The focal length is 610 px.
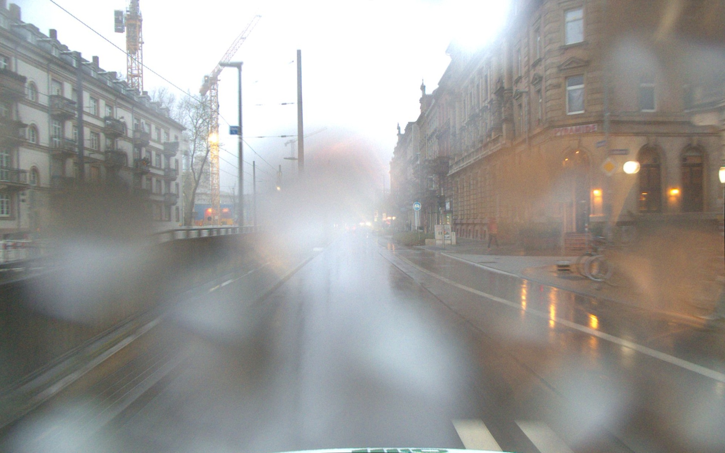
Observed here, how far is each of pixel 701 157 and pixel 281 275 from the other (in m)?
25.5

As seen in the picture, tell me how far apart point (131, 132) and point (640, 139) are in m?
55.1

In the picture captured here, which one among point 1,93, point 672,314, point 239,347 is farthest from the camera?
point 1,93

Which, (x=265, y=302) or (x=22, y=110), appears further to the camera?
(x=22, y=110)

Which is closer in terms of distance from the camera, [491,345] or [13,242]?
[491,345]

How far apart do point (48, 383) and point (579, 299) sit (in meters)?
14.9

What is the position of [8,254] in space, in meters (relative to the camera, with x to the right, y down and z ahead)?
(-15.24, 1.27, 25.81)

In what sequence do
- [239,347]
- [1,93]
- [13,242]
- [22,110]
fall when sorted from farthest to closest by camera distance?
[22,110] > [1,93] > [13,242] > [239,347]

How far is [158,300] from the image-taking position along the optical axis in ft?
24.0

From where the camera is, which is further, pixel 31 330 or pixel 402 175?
pixel 402 175

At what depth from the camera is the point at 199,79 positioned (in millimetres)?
13858

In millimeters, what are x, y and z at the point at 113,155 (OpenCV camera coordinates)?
(-25663, -6449, 61242)

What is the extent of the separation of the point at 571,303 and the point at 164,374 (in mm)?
15147

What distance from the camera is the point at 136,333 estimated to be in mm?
6536

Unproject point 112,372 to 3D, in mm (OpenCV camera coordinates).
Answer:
(-2302, 1281, 5482)

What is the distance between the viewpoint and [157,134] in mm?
77449

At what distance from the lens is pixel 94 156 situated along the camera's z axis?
58.5m

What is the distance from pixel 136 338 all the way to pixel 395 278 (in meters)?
40.0

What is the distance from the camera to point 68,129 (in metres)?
53.3

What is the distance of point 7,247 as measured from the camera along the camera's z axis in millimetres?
25819

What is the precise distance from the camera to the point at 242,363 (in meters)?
6.66

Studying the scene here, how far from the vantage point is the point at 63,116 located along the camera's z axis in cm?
5247

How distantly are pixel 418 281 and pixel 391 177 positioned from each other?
7744 millimetres
